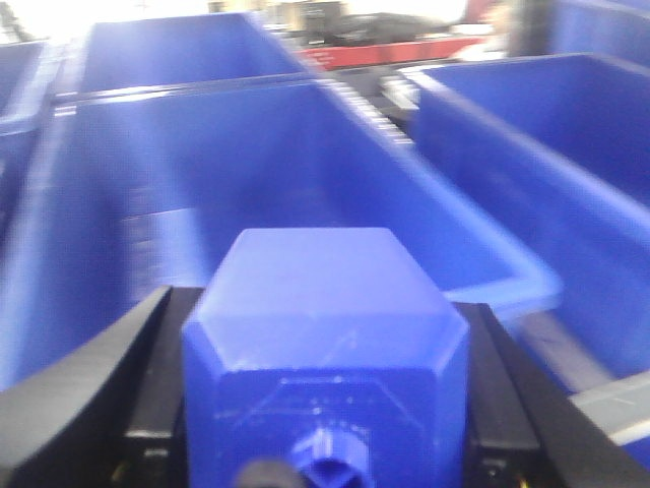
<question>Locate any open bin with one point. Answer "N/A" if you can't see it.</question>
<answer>x=255, y=173</answer>
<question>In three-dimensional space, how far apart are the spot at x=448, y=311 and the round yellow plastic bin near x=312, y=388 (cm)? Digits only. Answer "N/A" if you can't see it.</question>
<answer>N/A</answer>
